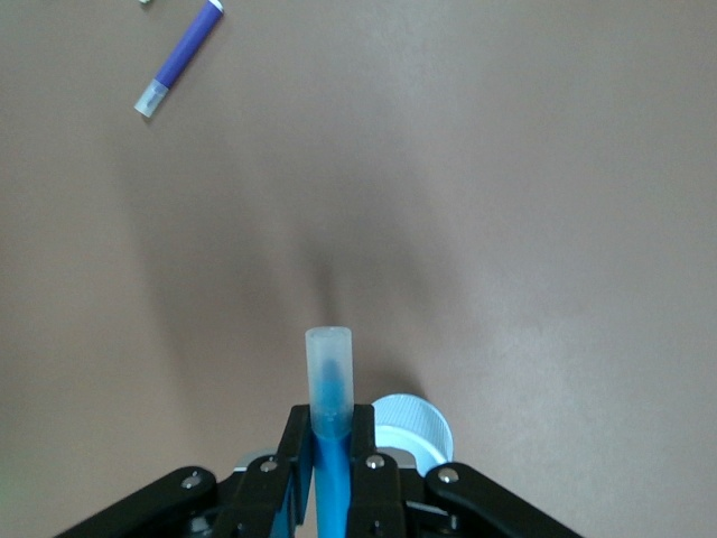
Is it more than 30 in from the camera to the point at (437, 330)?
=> no
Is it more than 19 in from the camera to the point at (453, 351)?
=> no
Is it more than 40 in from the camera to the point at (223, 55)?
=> no
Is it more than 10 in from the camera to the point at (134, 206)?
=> yes
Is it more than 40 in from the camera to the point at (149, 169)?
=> no
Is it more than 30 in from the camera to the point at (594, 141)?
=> no
